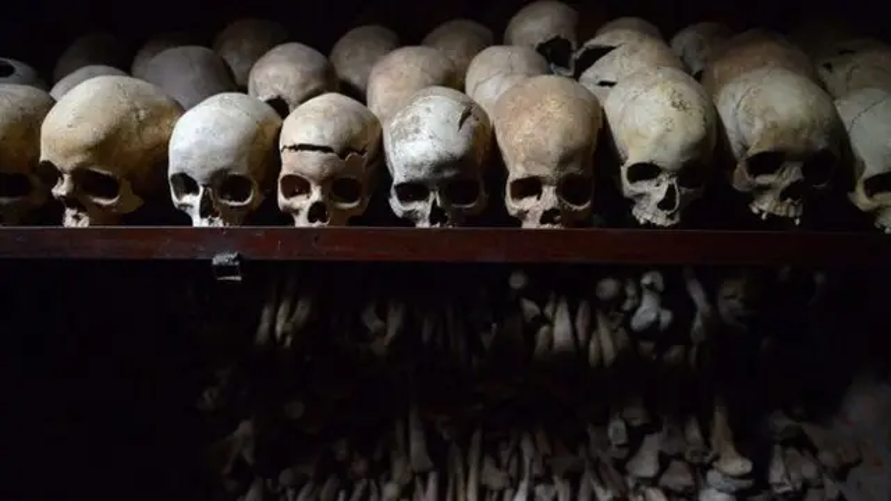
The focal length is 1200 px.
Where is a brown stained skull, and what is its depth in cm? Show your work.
Location: (549, 150)
Edges: (545, 75), (552, 227)
Apparent span = √((552 - 545)² + (227 - 75)²) = 152 px
Physical span ≈ 17.0 cm
Distance = focal length · physical span / apparent span = 1200 · 17.0 / 152 = 134.2 cm
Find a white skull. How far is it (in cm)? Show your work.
Location: (664, 145)
Edges: (657, 68), (666, 226)
Apparent span = √((666 - 657)² + (226 - 68)²) = 158 px
Physical span ≈ 17.5 cm
Distance = focal length · physical span / apparent span = 1200 · 17.5 / 158 = 132.9 cm
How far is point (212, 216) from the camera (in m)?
1.383
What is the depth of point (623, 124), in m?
1.355
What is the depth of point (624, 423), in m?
1.521
